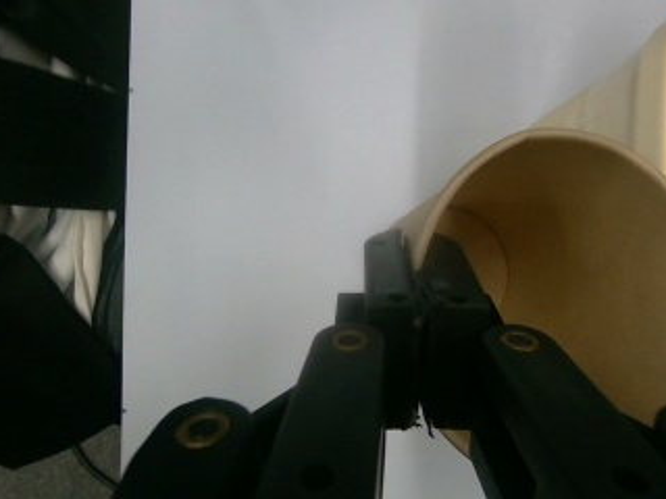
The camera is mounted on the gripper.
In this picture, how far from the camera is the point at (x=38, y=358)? Approximately 32.9 cm
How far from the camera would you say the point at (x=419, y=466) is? Approximately 30.2 cm
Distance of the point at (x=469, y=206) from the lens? Approximately 19.3 cm
